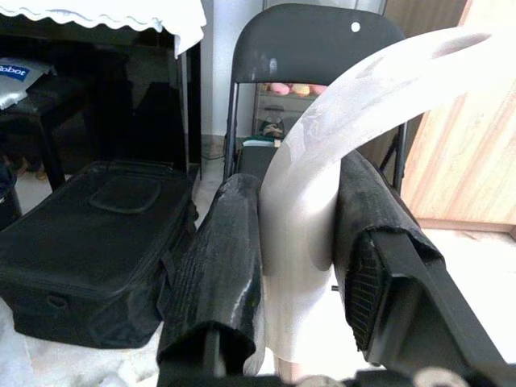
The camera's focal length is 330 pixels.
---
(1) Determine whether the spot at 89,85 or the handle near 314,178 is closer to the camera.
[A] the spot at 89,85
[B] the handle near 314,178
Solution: [B]
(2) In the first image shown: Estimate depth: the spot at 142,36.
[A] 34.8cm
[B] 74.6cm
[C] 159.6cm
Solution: [B]
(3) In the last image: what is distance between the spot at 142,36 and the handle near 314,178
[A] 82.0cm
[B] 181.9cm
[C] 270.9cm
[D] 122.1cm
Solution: [A]
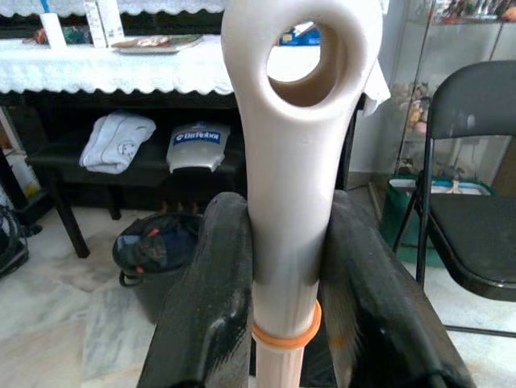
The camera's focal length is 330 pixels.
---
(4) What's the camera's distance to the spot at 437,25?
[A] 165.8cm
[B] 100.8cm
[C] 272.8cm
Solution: [B]
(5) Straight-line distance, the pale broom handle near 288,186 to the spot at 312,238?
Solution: 1.7cm.
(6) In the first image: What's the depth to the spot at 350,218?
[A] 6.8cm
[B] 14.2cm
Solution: [A]
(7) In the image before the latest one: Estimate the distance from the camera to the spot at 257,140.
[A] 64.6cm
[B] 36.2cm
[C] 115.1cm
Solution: [C]
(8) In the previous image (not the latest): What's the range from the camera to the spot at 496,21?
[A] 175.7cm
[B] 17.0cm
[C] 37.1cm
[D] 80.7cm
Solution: [D]
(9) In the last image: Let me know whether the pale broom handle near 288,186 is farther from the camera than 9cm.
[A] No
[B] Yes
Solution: [A]
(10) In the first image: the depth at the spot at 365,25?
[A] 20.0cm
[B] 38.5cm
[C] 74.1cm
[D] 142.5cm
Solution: [C]
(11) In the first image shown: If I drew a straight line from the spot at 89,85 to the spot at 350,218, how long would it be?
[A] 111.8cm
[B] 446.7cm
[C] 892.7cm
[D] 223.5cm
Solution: [A]
